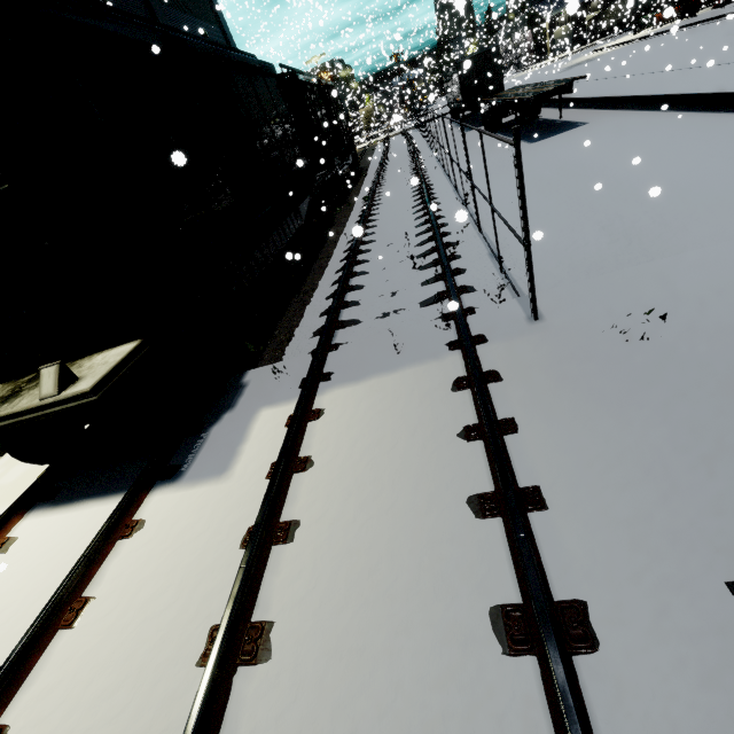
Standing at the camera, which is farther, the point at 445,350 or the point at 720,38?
the point at 720,38

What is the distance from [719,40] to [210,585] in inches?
1198

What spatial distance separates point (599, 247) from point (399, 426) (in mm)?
4788

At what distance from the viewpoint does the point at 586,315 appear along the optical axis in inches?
166

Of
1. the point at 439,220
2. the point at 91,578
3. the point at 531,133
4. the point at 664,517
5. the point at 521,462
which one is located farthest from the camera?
the point at 531,133

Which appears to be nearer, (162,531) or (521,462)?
(521,462)

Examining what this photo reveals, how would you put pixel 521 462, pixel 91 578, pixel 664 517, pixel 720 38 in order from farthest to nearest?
pixel 720 38 > pixel 91 578 > pixel 521 462 > pixel 664 517

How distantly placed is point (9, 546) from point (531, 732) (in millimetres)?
5800

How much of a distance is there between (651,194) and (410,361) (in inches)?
109

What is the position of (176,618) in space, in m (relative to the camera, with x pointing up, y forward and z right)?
(-2.01, 2.92, -1.52)

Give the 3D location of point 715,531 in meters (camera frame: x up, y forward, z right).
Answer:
(-0.98, 2.19, 2.07)

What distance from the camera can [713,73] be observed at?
11797mm

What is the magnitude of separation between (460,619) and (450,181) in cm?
1339

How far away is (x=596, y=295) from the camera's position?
175 inches

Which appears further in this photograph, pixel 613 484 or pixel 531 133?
pixel 531 133

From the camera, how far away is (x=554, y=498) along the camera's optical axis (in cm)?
265

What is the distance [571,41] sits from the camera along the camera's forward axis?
6412cm

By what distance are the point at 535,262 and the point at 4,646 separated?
7834mm

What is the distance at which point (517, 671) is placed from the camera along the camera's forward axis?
1.99m

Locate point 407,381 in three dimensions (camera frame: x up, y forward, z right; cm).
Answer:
(-17, 436, 48)

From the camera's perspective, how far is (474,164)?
46.9ft

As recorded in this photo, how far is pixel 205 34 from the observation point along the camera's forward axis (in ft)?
60.7

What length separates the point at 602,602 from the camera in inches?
82.4
